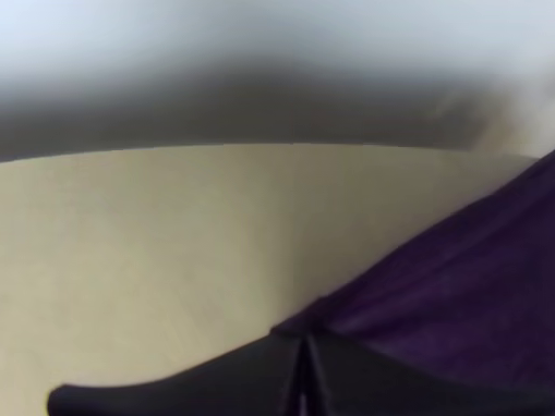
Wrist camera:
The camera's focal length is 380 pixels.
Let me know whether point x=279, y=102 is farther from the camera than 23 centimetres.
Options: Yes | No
Yes

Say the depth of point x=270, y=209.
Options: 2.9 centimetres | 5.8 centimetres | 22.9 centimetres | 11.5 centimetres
22.9 centimetres

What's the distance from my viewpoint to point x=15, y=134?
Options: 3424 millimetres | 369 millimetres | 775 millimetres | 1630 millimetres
369 millimetres

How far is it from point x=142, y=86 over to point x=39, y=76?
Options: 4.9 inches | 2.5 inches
4.9 inches

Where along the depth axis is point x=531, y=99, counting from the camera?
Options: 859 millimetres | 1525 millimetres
859 millimetres

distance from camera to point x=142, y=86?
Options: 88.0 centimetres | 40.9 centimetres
40.9 centimetres

